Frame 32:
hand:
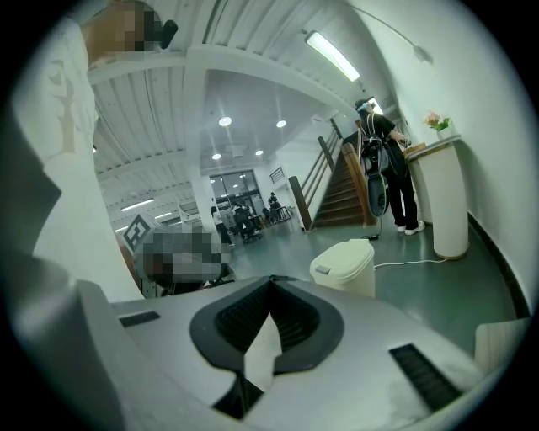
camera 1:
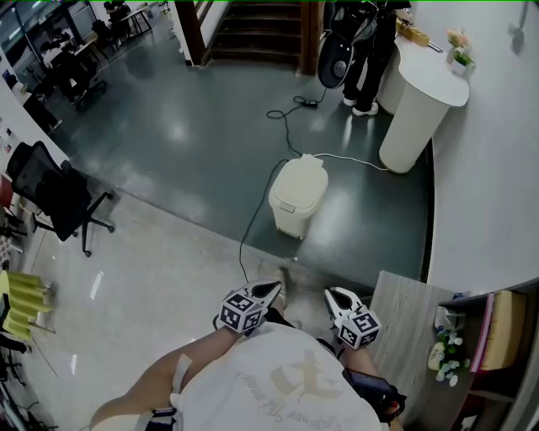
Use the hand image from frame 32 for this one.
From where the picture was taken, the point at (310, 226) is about 2.94 meters away.
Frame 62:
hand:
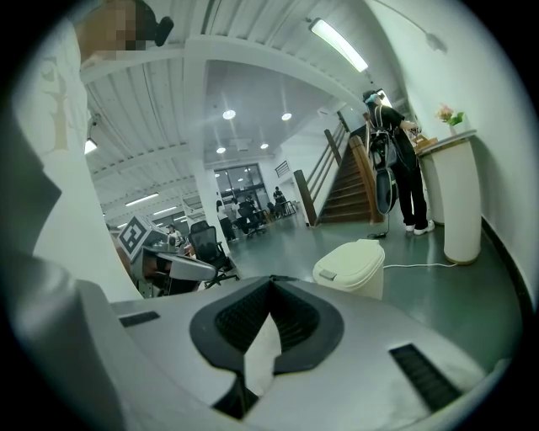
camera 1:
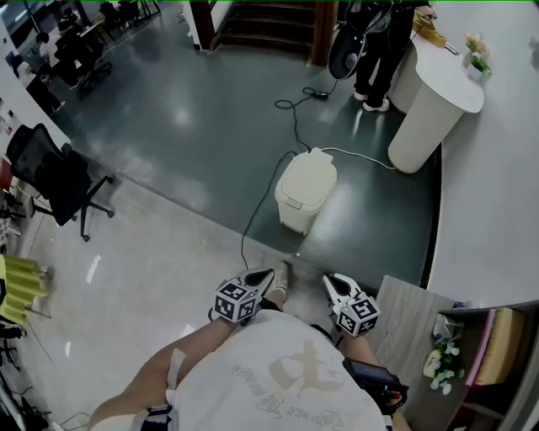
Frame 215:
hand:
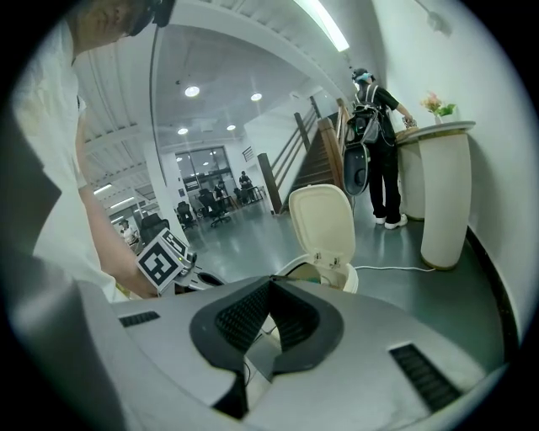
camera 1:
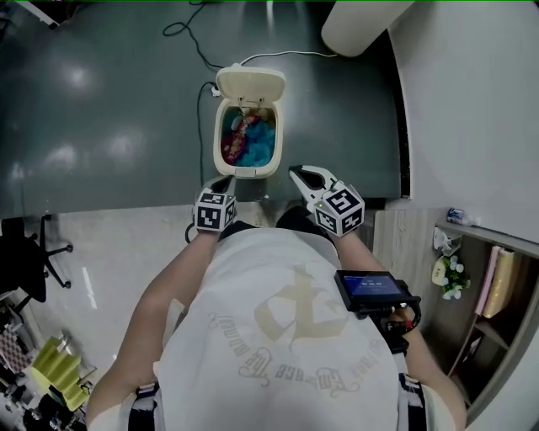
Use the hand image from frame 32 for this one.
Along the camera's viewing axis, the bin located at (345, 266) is 0.41 meters out.
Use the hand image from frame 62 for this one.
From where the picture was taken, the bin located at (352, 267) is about 0.38 meters away.
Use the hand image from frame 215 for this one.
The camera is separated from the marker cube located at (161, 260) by 0.15 meters.
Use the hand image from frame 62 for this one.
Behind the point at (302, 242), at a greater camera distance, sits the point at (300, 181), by 0.67 meters.
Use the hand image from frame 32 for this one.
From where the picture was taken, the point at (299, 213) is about 3.00 meters away.
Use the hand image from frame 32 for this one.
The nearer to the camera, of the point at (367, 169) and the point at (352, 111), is the point at (367, 169).
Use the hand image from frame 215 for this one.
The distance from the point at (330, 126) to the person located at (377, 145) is 0.84 meters.
